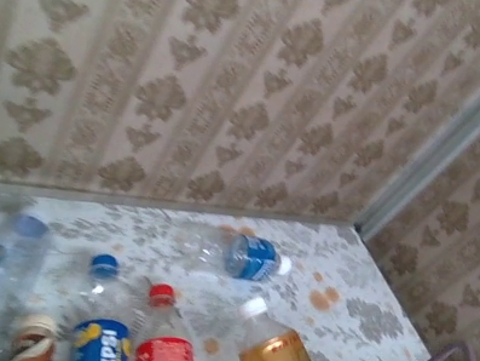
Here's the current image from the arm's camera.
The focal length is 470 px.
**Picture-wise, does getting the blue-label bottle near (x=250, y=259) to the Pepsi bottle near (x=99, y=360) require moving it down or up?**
down

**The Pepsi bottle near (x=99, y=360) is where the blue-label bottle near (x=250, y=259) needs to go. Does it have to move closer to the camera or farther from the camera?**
closer

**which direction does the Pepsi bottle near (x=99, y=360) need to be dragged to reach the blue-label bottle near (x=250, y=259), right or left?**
right

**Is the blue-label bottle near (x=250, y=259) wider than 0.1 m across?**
no

